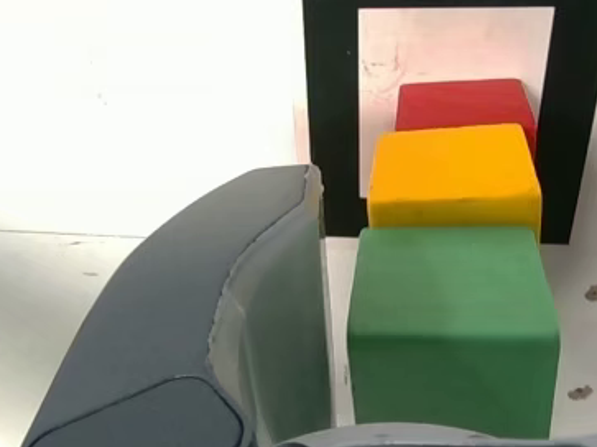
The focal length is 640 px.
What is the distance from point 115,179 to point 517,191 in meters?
0.169

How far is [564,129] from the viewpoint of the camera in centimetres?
21.7

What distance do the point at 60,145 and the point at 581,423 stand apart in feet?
0.838

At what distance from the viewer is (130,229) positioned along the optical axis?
269 millimetres

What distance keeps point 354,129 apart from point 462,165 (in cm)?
8.0

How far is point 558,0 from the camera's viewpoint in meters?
0.196

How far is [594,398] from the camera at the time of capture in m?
0.278

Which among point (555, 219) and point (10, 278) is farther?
point (10, 278)

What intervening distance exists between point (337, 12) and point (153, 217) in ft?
0.368

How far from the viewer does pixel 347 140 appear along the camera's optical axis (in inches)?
9.12

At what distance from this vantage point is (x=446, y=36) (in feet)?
0.679

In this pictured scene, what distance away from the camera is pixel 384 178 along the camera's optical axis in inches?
6.03

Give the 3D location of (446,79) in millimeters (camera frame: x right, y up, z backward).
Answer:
(50, 48, -214)

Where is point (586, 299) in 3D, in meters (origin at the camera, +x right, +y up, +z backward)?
(0.115, -0.030, -0.252)

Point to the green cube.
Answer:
(454, 331)

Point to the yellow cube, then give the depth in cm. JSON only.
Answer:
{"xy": [454, 171], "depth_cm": 15.0}

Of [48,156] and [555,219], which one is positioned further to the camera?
[48,156]

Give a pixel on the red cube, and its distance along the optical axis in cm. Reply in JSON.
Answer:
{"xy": [462, 102], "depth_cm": 19.9}

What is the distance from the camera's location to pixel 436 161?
6.18 inches

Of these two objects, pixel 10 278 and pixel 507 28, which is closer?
pixel 507 28
